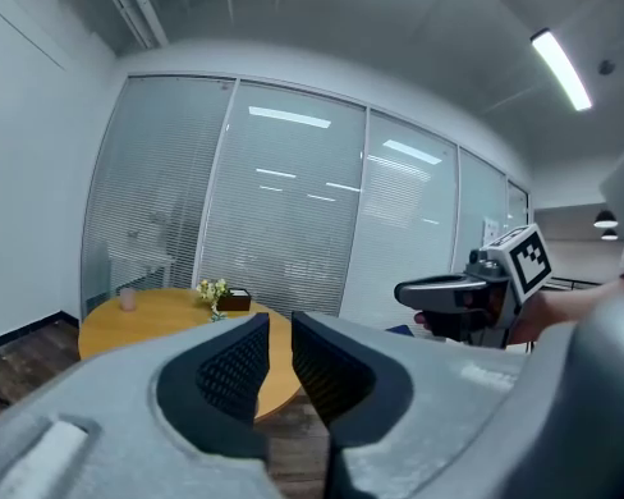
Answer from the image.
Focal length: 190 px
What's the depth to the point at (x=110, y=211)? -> 103.1 cm.
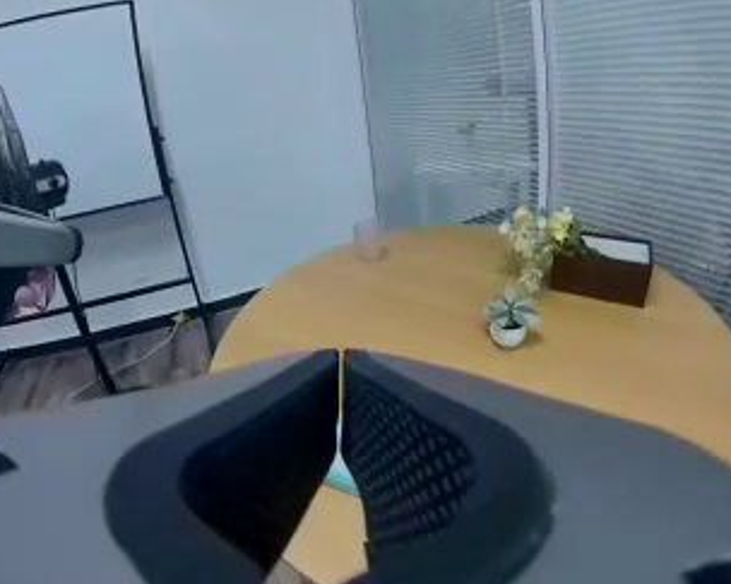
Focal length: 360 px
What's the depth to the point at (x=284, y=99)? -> 178.8 cm.
